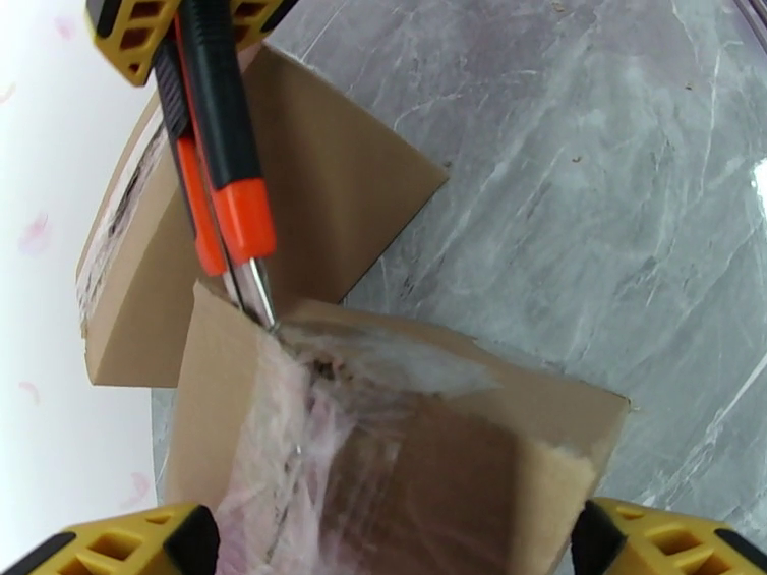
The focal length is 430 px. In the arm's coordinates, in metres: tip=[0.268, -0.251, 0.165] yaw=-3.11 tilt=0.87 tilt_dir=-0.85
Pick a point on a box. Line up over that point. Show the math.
Box: pixel (349, 183)
Going straight down, the gripper lands at: (570, 442)
Error right in the image ≈ -0.095 m
Error up in the image ≈ 0.145 m
Image right, in the arm's axes = (cos(yaw), sin(yaw)) = (cos(-3.11), sin(-3.11)) = (-1.000, -0.032)
Image up, in the arm's axes = (-sin(yaw), cos(yaw)) = (0.032, -1.000)
Move = error right × image right + error up × image up = -0.095 × (-1.000, -0.032) + 0.145 × (0.032, -1.000) = (0.100, -0.142) m
New position = tip + move = (0.268, -0.251) + (0.100, -0.142) = (0.368, -0.393) m
Distance to move = √(0.100² + (-0.142)²) = 0.174 m
Already lined up (within 0.02 m)? 0.174 ≥ 0.02, so no
